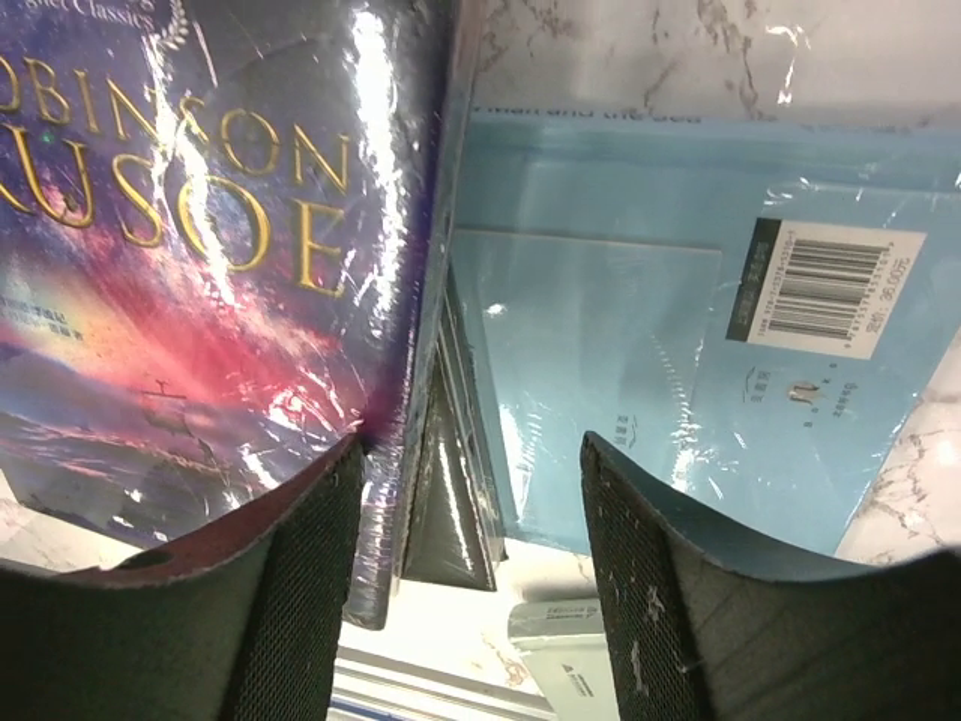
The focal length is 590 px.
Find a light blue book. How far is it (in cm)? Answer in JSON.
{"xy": [729, 299], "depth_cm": 13.8}
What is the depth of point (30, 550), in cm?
38.8
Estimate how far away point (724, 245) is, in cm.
13.0
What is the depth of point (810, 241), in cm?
12.5
